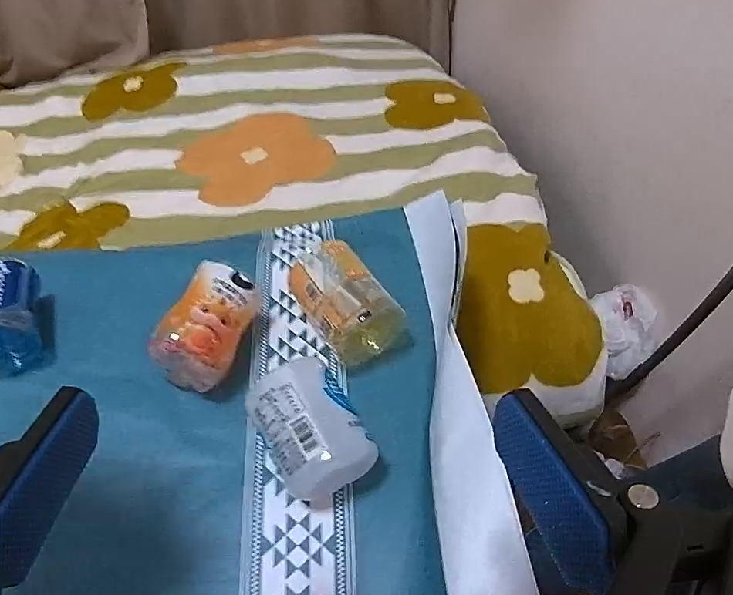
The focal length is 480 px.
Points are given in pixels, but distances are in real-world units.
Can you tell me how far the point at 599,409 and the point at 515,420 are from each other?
0.54m

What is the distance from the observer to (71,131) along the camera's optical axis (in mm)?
874

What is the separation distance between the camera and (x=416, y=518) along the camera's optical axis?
0.28 meters

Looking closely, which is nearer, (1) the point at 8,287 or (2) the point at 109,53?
(1) the point at 8,287

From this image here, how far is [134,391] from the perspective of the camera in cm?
32.5

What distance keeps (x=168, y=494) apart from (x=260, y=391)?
0.332ft

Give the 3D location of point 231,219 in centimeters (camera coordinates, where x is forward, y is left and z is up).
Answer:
(71.2, 21.1, 12.2)

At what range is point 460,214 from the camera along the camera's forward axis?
0.41 m

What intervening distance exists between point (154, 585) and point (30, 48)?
152.6 cm

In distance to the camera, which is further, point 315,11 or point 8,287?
point 315,11

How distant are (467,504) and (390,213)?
0.30 metres

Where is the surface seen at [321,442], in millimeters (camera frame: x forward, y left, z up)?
(252, 23, -80)

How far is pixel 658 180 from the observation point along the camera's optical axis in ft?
2.07

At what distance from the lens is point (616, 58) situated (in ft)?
2.14

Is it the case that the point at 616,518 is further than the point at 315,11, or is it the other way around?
the point at 315,11

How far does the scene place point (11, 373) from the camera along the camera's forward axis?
1.046ft

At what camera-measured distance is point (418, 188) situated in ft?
2.39

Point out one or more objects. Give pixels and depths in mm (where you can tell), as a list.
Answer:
- flowered striped quilt [167, 143]: 832 mm
- clear white cup [310, 428]
- amber cup [349, 305]: 322 mm
- orange cup [202, 324]: 302 mm
- blue cup [7, 313]: 292 mm
